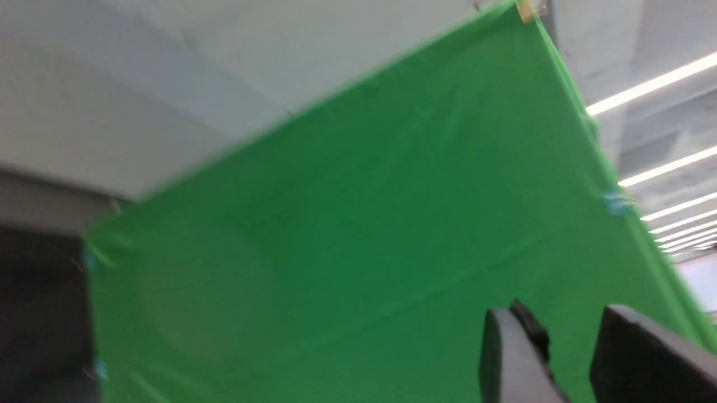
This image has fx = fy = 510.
Pixel (259, 38) has a depth from the camera of 256.0 cm.
Measured from the camera, pixel (234, 310) is 90.4 cm away.
Of pixel (659, 73) and pixel (97, 238), the lower depth value goes to pixel (97, 238).
In this image, the depth of pixel (620, 84) is roughly 371.1 cm.
The distance between the lens and pixel (645, 239) is 64.4 cm.
The depth of pixel (633, 229) is 64.9 cm.
